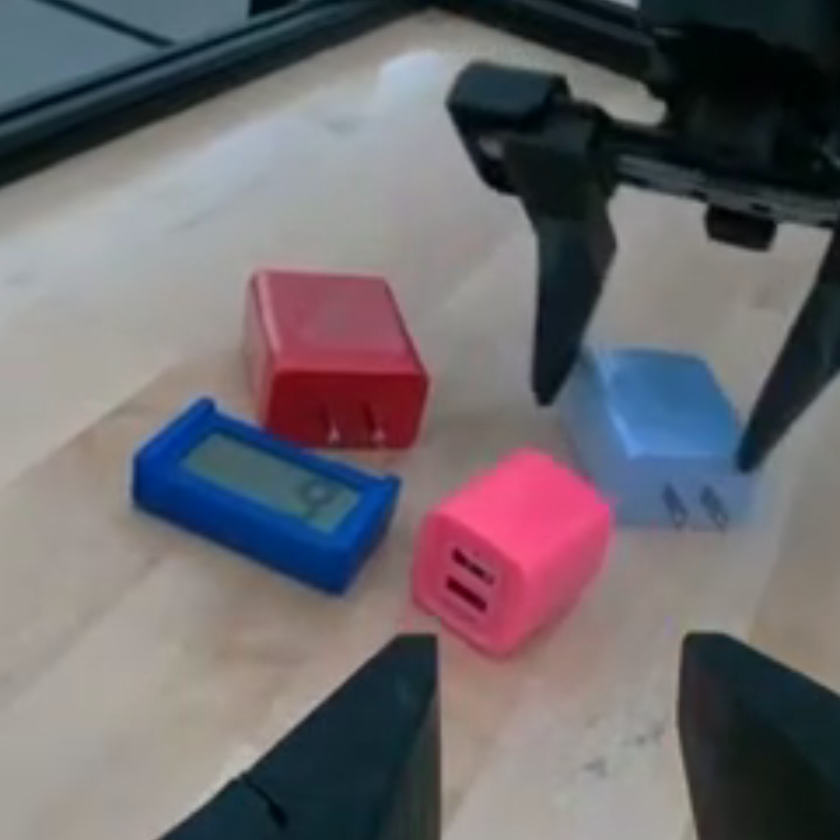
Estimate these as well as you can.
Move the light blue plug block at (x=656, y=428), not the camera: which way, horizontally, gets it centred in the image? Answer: left
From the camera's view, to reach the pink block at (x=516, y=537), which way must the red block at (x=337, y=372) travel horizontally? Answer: right
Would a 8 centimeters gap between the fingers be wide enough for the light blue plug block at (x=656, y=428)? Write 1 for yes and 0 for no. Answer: 1
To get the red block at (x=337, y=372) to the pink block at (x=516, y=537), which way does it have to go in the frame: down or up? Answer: down
